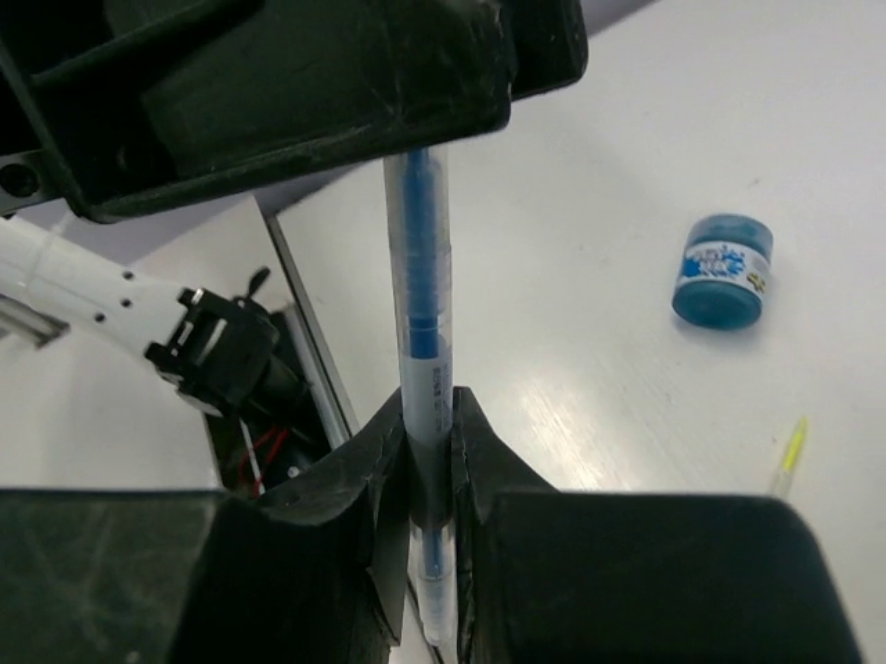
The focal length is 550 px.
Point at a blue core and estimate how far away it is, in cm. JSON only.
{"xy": [418, 277], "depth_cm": 9.3}
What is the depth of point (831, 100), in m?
0.53
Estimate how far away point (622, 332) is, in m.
0.47
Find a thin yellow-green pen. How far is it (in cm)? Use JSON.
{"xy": [787, 457], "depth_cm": 38.3}
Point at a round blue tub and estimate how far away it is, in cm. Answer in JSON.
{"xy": [721, 270], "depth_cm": 39.9}
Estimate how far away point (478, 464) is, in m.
0.09
